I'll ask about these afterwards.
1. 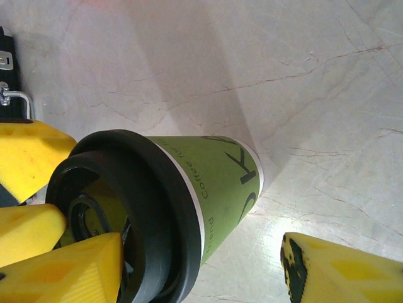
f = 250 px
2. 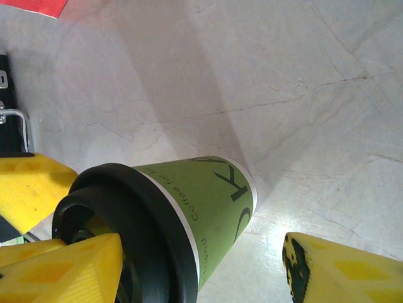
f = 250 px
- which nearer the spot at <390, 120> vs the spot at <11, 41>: the spot at <390, 120>
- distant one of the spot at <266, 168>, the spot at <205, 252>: the spot at <266, 168>
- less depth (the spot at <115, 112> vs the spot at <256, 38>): the spot at <256, 38>
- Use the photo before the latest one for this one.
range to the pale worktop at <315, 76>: 0.156 metres
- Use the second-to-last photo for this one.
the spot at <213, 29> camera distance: 0.193 metres
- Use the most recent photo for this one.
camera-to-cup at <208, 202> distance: 0.126 metres
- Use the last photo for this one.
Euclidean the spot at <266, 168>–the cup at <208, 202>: 0.075 metres
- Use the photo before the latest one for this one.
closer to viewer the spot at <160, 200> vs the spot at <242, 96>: the spot at <160, 200>
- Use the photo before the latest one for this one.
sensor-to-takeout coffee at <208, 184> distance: 0.106 metres
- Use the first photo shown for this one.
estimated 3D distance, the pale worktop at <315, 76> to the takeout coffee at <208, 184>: 0.106 metres
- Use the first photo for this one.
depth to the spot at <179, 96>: 0.222 metres
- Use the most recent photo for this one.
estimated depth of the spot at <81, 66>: 0.294 metres
